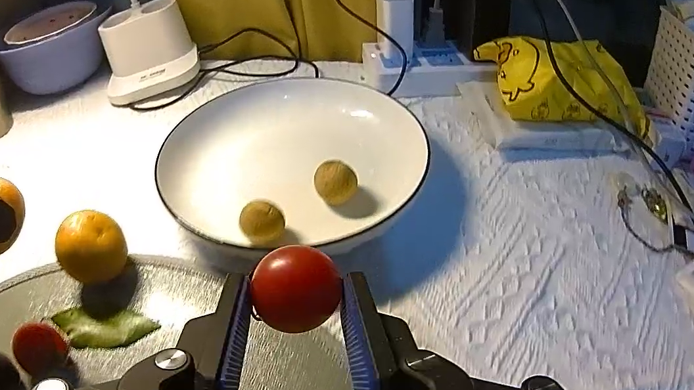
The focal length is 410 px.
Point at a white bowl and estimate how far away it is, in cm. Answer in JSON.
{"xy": [257, 140], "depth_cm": 30.7}
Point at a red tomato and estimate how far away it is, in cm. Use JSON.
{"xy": [298, 288], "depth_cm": 11.2}
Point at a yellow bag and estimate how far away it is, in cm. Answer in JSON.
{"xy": [531, 90], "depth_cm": 26.0}
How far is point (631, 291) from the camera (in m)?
0.171
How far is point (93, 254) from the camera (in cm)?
19.6
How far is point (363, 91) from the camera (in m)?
0.308
